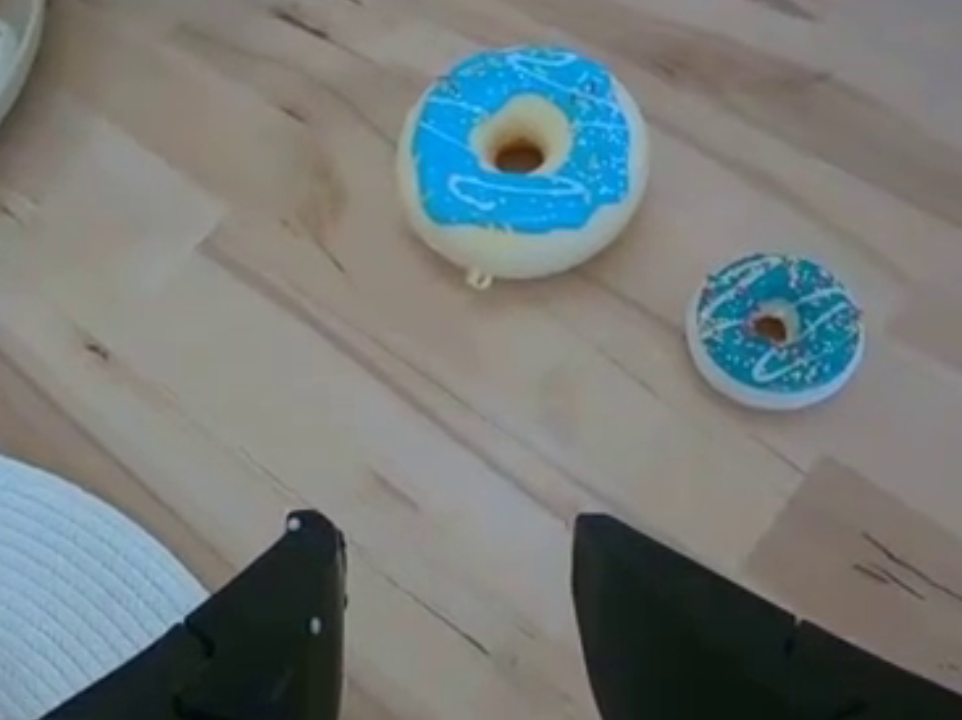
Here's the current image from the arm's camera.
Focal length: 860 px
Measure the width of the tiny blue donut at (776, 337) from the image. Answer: 4.9 cm
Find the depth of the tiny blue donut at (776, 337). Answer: 25.7 cm
